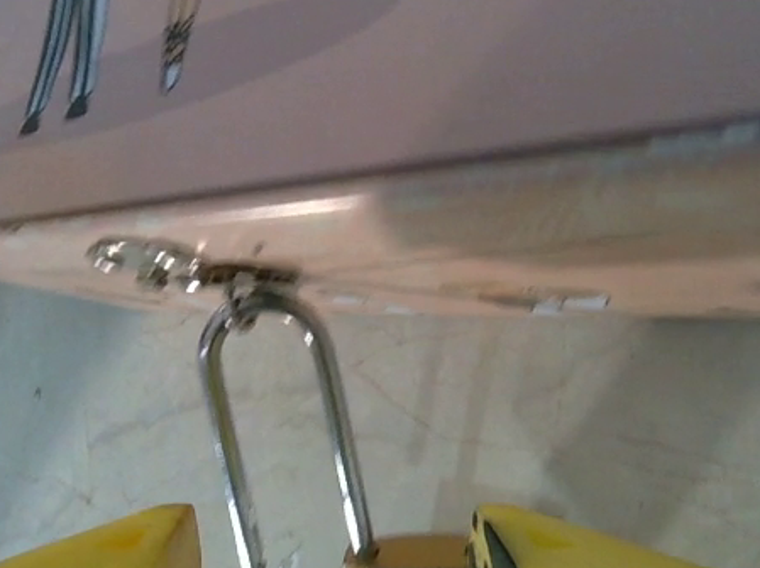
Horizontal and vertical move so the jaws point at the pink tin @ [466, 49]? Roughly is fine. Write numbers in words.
One centimetre right; seven centimetres up.
